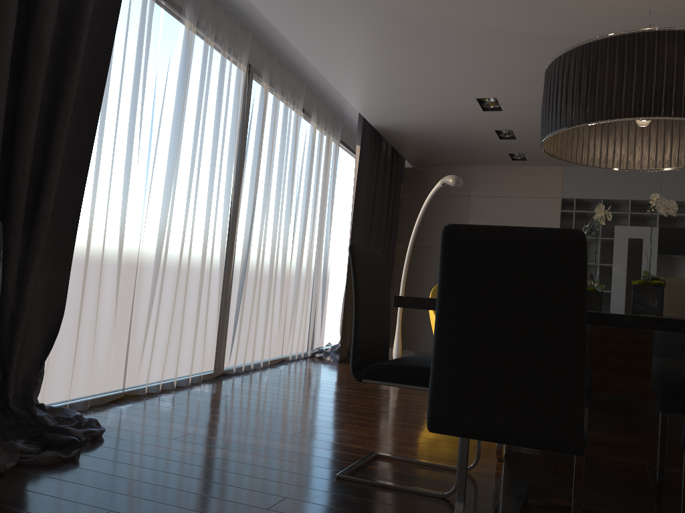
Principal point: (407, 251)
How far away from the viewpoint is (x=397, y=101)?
5.38 meters

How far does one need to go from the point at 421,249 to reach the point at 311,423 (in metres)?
4.80

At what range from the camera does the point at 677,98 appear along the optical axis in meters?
1.93

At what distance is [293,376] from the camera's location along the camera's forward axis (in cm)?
490

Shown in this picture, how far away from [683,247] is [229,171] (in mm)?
5194

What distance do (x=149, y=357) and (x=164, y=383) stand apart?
0.30 meters

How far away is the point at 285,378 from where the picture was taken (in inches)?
188

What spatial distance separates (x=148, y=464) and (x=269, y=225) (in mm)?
3016

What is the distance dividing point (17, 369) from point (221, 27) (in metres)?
2.69

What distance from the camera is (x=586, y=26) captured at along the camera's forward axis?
3639mm

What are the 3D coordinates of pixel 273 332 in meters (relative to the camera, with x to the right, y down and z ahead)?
(-1.23, 0.75, 5.38)

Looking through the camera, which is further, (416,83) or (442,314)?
(416,83)

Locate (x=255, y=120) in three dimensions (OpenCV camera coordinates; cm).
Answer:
(-123, -106, 480)

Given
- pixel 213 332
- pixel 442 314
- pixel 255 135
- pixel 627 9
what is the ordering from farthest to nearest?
pixel 255 135 → pixel 213 332 → pixel 627 9 → pixel 442 314

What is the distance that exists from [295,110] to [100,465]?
384cm

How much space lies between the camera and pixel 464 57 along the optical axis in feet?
14.0

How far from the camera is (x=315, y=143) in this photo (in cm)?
592

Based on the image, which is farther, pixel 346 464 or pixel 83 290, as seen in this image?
pixel 83 290

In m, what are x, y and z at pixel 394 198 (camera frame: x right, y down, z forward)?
(-0.17, -0.69, 7.80)

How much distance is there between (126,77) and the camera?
10.9ft

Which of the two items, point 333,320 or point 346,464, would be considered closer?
point 346,464

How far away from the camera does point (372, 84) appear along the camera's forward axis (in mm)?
4977

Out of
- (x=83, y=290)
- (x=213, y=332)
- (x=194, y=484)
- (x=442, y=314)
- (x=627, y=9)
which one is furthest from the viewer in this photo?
(x=213, y=332)
